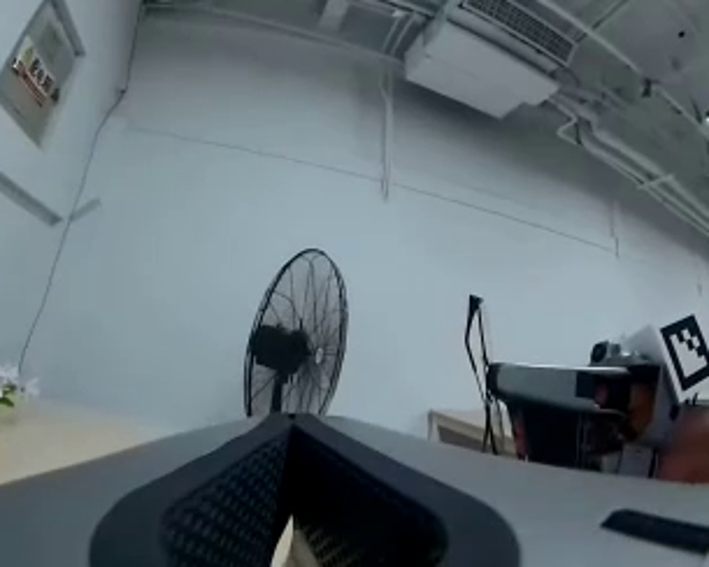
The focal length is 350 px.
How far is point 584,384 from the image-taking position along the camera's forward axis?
9.70 inches

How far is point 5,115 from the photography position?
76.1 cm

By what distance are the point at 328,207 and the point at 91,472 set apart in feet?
6.865

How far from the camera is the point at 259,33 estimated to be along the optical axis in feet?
6.590

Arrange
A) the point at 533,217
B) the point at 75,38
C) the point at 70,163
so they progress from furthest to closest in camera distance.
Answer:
the point at 533,217
the point at 70,163
the point at 75,38

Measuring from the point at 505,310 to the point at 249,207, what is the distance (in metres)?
1.909

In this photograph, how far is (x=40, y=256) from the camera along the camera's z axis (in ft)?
4.351

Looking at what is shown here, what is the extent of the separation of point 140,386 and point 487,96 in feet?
9.601

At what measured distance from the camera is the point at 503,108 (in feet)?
7.968

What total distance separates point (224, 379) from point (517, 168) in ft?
8.812

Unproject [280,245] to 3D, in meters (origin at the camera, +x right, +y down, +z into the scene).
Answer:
(-0.421, -0.216, 1.957)

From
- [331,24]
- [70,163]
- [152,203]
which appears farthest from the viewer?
[331,24]

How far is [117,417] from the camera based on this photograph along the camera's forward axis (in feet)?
3.143

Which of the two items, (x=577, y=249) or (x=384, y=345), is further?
(x=577, y=249)

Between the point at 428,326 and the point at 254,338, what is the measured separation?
1283mm

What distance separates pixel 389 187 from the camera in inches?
89.21

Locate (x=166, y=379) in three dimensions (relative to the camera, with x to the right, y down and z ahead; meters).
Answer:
(-0.965, 0.534, 1.662)

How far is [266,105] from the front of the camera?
1997mm

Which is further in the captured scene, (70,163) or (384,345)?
(384,345)

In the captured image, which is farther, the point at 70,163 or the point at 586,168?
the point at 586,168

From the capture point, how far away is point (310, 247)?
2.025 metres

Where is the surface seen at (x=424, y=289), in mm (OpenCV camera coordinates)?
(448, 40, 2287)

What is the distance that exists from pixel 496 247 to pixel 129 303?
2.446m
